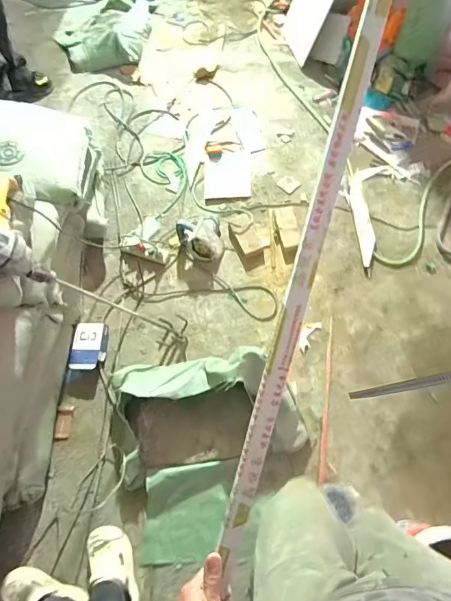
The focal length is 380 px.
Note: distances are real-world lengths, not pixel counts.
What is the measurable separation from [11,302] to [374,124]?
5.694 feet

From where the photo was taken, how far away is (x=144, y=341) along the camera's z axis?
5.300 ft

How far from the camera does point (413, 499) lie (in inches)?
49.01

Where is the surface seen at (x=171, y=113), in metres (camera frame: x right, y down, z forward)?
(-0.268, -0.979, 2.059)

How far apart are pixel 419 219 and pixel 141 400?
1408mm

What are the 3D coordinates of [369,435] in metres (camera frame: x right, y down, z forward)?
(0.546, 0.507, 1.380)

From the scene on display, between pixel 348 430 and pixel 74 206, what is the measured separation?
1321mm

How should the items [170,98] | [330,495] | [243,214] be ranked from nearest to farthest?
1. [330,495]
2. [243,214]
3. [170,98]

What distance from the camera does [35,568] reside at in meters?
1.32

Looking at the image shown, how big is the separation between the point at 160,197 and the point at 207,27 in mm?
1218

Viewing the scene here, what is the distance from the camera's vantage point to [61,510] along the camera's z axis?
142.7 centimetres

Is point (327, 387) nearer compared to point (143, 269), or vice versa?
point (327, 387)

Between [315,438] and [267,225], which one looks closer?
[315,438]

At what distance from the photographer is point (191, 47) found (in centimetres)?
222.8

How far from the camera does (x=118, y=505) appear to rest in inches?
55.02

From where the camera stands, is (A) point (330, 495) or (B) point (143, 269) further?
(B) point (143, 269)

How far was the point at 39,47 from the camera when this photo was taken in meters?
2.27

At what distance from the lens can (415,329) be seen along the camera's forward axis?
1.50 meters

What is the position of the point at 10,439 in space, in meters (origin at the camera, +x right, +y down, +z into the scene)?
(-0.618, 0.408, 1.211)

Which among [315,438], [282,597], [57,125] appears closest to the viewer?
[282,597]

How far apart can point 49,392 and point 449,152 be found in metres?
2.06

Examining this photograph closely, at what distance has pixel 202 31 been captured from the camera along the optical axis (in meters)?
2.28

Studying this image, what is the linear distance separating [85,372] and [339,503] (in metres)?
1.05
